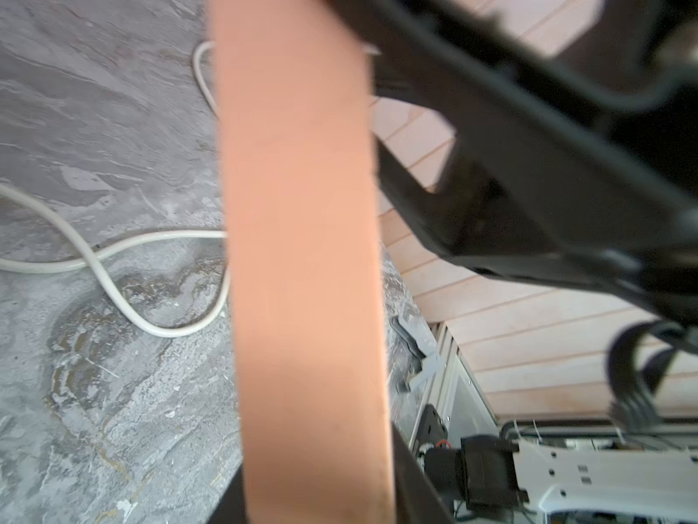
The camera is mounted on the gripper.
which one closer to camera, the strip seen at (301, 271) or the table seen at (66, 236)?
Should be the strip.
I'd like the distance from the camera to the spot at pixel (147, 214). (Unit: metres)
It's roughly 0.265 m from the lens.
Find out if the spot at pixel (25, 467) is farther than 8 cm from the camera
Yes.
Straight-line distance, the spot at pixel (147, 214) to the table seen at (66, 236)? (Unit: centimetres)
I'd say 6.5 cm.
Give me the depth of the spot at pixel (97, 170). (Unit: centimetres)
Its depth is about 24.4 cm.
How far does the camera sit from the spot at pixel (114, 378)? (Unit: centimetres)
I'd say 20.8 cm.
